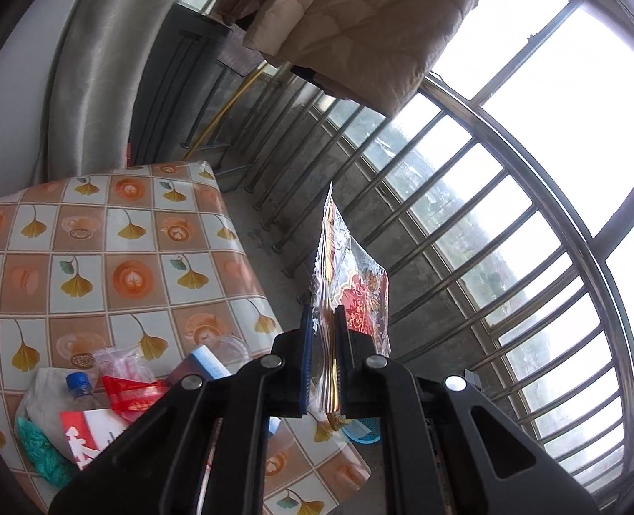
In this photo, of the spot at <463, 163> and the spot at <262, 66>, the one closer to the camera is the spot at <463, 163>.
In this photo, of the spot at <463, 233> and the spot at <506, 237>, the one closer to the camera is the spot at <506, 237>.
In this photo, of the spot at <534, 231> and the spot at <446, 365>, the one closer to the camera is the spot at <534, 231>.
In the real scene, the spot at <463, 163> and the spot at <534, 231> are separated by thirty-three centimetres, point to point.
In this image, the depth of the spot at <344, 195> is roughly one hundred eight centimetres.
Measured in 3D, the distance from the spot at <344, 195> to the spot at <262, 66> is seventy-seven centimetres.
